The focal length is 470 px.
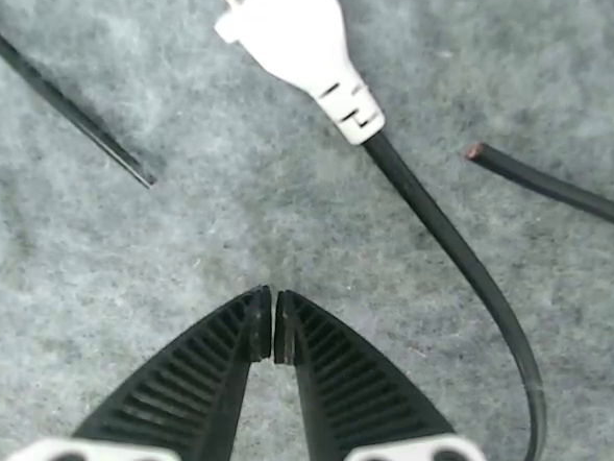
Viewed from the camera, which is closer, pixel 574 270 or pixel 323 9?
pixel 323 9

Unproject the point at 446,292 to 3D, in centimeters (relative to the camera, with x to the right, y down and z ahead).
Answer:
(3.7, 1.6, 12.4)

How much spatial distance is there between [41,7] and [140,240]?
0.182 ft

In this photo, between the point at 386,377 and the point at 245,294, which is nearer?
the point at 386,377

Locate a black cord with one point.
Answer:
(457, 260)

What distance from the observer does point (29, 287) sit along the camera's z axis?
124 mm

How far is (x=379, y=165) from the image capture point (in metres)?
0.110

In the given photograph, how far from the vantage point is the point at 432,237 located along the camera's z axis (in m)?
0.119

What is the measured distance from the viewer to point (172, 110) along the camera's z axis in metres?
0.107

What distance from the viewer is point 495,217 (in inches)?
4.57

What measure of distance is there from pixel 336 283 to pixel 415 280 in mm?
21

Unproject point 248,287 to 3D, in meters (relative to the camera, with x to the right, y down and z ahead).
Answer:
(-0.015, 0.015, 0.124)

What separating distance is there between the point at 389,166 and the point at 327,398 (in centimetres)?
5.3

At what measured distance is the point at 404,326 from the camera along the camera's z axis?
0.128 m

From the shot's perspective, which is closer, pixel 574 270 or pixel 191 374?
pixel 191 374

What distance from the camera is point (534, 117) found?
0.106 meters

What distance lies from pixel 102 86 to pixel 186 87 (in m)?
0.019

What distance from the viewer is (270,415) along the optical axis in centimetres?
13.9
